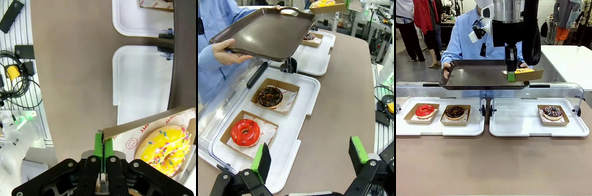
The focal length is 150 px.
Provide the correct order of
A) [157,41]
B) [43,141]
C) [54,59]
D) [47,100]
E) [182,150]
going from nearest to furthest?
1. [182,150]
2. [157,41]
3. [54,59]
4. [47,100]
5. [43,141]

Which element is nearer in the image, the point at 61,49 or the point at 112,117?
the point at 61,49

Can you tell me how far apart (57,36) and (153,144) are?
0.382 metres

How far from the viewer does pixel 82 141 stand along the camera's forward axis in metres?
0.547

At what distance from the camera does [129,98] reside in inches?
18.25

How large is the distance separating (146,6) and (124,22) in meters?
0.083

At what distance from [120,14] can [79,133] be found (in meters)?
0.419

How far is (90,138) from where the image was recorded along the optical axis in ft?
1.770

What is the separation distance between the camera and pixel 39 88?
621 millimetres

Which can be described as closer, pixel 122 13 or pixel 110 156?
pixel 110 156

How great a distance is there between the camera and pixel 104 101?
1.564 ft

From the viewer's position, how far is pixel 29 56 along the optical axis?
21.62 inches

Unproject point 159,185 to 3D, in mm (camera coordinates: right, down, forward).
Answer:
(37, 52, 72)

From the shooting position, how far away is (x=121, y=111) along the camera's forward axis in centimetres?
48.2

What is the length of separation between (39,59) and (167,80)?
0.411m

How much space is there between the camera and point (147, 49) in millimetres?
380

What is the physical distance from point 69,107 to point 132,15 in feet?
1.150

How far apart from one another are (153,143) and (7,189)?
0.514m

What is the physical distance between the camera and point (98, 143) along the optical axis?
0.407 feet

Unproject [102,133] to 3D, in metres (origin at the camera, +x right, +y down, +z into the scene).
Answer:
(0.005, 0.034, 0.138)

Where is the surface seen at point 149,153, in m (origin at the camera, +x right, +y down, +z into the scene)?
(0.059, 0.063, 0.152)

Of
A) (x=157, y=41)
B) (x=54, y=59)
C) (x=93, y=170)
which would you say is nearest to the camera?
(x=93, y=170)
